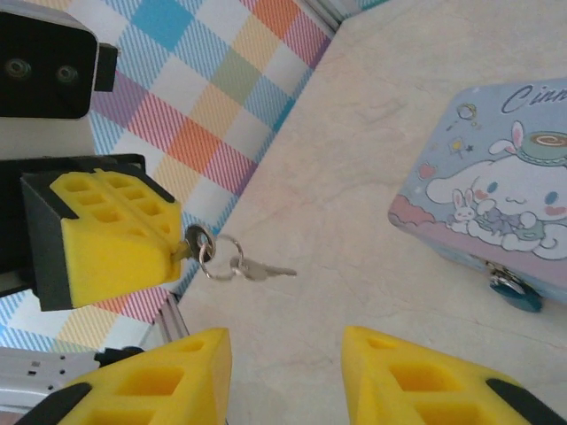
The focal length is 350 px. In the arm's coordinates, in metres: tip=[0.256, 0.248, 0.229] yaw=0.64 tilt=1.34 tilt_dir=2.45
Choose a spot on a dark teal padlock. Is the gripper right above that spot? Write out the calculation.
Dark teal padlock: at (514, 293)
Spot straight below the gripper: below the image
Offset right in the image: about 0.026 m
Offset up in the image: about 0.084 m
Image right, in the arm's axes = (cos(yaw), sin(yaw)) = (cos(0.64), sin(0.64)) = (0.802, 0.597)
Image up, in the arm's axes = (-sin(yaw), cos(yaw)) = (-0.597, 0.802)
Move = offset right * image right + offset up * image up = 0.026 * (0.802, 0.597) + 0.084 * (-0.597, 0.802) = (-0.029, 0.083) m
Goal = tip + move = (0.256, 0.248) + (-0.029, 0.083) = (0.227, 0.331) m
Distance to move = sqrt((-0.029)^2 + 0.083^2) = 0.088 m
Lined up (within 0.02 m)? 0.088 >= 0.02, so no
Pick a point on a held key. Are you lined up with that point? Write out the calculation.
Held key: at (190, 242)
Spot straight below the gripper: below the image
Offset right in the image: about -0.037 m
Offset up in the image: about 0.049 m
Image right, in the arm's axes = (cos(yaw), sin(yaw)) = (cos(0.64), sin(0.64)) = (0.802, 0.597)
Image up, in the arm's axes = (-sin(yaw), cos(yaw)) = (-0.597, 0.802)
Move = offset right * image right + offset up * image up = -0.037 * (0.802, 0.597) + 0.049 * (-0.597, 0.802) = (-0.059, 0.017) m
Goal = tip + move = (0.256, 0.248) + (-0.059, 0.017) = (0.197, 0.265) m
Distance to move = sqrt((-0.059)^2 + 0.017^2) = 0.061 m
Lined up (within 0.02 m)? 0.061 >= 0.02, so no
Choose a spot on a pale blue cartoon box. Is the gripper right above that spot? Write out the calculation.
Pale blue cartoon box: at (496, 204)
Spot straight below the gripper: below the image
Offset right in the image: about 0.049 m
Offset up in the image: about 0.118 m
Image right, in the arm's axes = (cos(yaw), sin(yaw)) = (cos(0.64), sin(0.64)) = (0.802, 0.597)
Image up, in the arm's axes = (-sin(yaw), cos(yaw)) = (-0.597, 0.802)
Move = offset right * image right + offset up * image up = 0.049 * (0.802, 0.597) + 0.118 * (-0.597, 0.802) = (-0.031, 0.124) m
Goal = tip + move = (0.256, 0.248) + (-0.031, 0.124) = (0.225, 0.372) m
Distance to move = sqrt((-0.031)^2 + 0.124^2) = 0.128 m
Lined up (within 0.02 m)? 0.128 >= 0.02, so no
